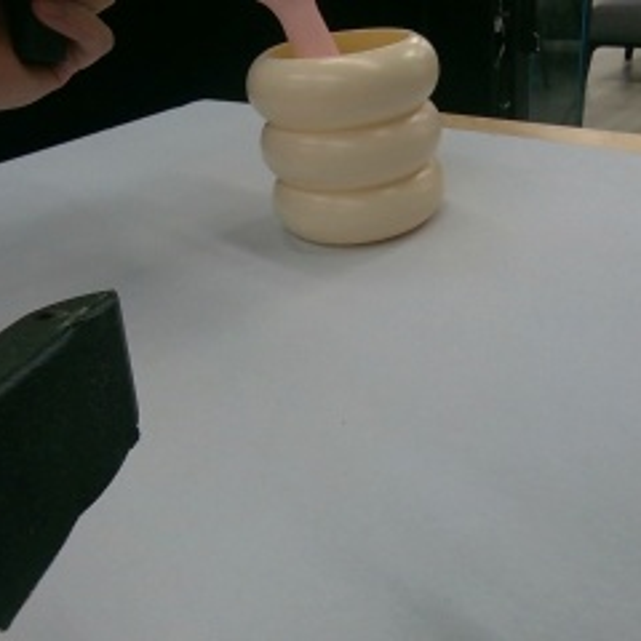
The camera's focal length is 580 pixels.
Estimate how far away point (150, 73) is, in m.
0.898
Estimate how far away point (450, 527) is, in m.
0.169
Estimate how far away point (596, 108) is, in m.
2.897
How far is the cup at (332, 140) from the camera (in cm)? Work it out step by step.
Actual span ~ 9.7 cm
Edges: (261, 150), (441, 125)
Span in the image = sqrt((441 - 261)**2 + (150 - 125)**2) = 182 px
Depth = focal length * actual span / span in the image = 580 * 9.7 / 182 = 30.9 cm
